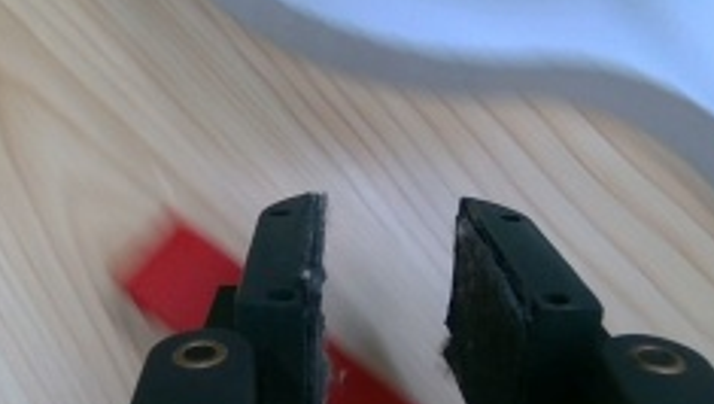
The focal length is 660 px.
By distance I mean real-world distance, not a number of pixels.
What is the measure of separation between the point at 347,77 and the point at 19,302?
8.2 cm

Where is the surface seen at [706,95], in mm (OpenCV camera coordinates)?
(75, -23, 145)

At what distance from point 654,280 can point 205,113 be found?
10.1cm

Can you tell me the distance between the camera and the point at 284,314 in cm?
7.4

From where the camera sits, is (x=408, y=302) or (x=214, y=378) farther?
(x=408, y=302)

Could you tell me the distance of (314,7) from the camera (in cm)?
14.0

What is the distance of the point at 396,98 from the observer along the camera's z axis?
0.488 feet

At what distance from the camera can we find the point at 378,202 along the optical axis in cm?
13.8

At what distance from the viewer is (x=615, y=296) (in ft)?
0.451

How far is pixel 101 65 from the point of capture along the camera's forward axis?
5.59 inches

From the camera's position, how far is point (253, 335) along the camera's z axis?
7.4 centimetres

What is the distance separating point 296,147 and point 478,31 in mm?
46

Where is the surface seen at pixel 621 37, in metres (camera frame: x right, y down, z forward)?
(0.057, -0.036, 0.147)

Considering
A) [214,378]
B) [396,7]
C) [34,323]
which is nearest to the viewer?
[214,378]

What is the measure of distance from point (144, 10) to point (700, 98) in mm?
123

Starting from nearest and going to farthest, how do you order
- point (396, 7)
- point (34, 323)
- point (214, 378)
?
point (214, 378) → point (34, 323) → point (396, 7)

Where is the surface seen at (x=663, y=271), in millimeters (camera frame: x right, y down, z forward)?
(65, 15, 141)

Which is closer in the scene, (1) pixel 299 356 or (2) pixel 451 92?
(1) pixel 299 356

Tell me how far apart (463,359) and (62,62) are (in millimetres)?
106

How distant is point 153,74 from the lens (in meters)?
0.143

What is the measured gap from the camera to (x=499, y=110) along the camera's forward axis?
0.495 feet

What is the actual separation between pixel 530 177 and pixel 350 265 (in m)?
0.045

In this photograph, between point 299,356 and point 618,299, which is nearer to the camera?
point 299,356
